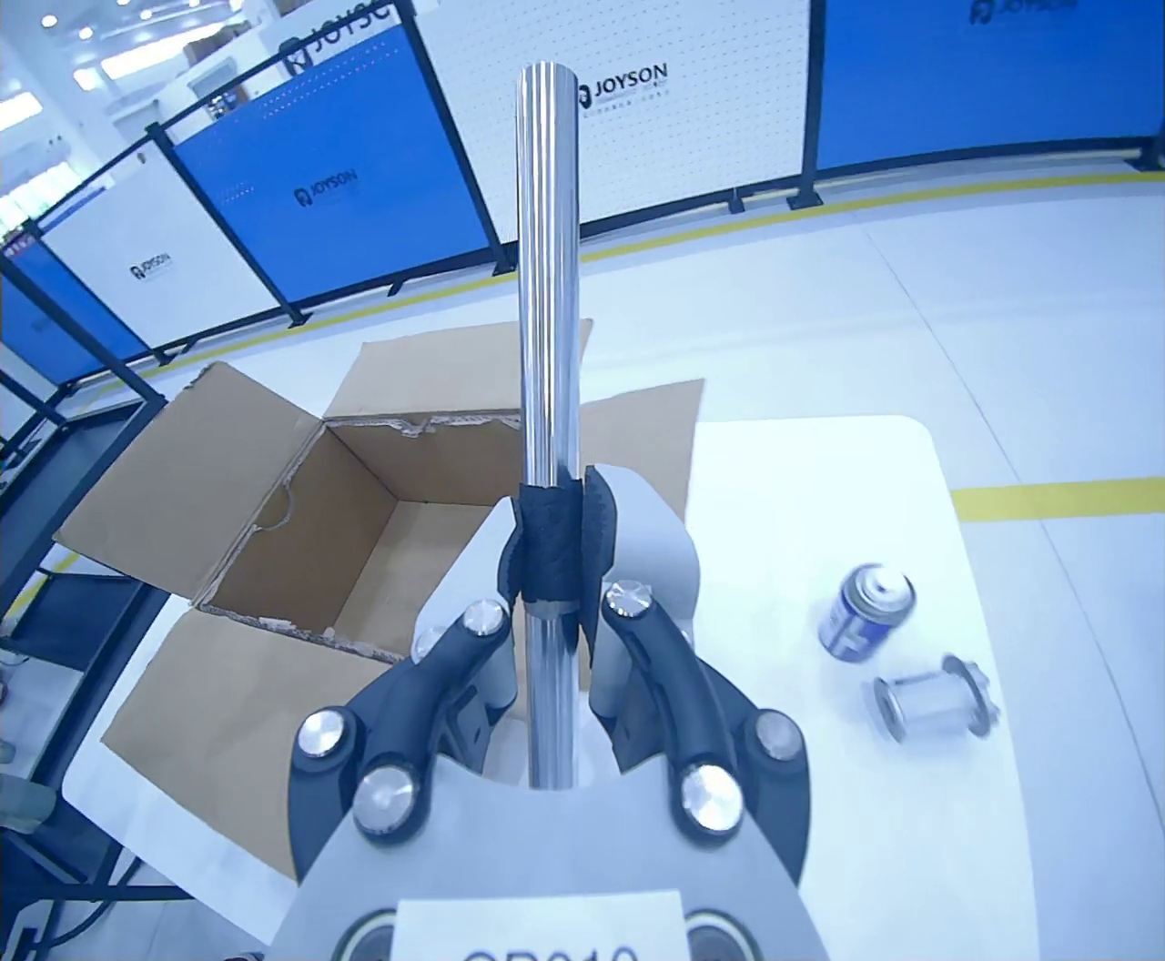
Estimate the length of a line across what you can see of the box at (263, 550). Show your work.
True size: about 45.3 cm
Opposite edges: (135, 769), (388, 340)
Size in the image = sqrt((388 - 135)^2 + (769 - 340)^2) = 498 px
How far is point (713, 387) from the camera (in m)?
1.451
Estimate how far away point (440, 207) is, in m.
2.182
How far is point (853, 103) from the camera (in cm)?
166.8
